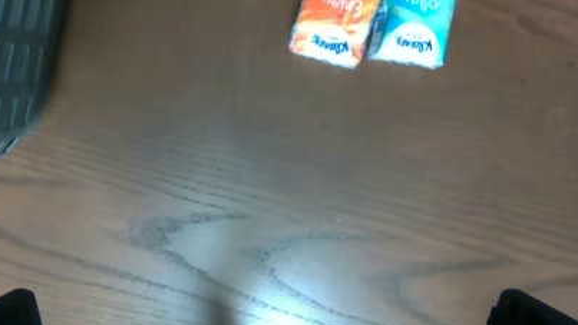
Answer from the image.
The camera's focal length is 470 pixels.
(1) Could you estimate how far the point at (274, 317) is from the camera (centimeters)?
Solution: 40.6 centimeters
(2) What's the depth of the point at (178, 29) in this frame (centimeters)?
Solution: 36.7 centimeters
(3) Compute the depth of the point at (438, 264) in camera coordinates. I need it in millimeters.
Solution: 400 millimeters
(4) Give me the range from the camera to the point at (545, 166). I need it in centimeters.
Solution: 38.9 centimeters
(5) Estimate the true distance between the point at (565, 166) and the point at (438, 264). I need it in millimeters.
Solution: 129 millimeters
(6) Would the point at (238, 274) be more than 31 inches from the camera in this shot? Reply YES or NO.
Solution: NO
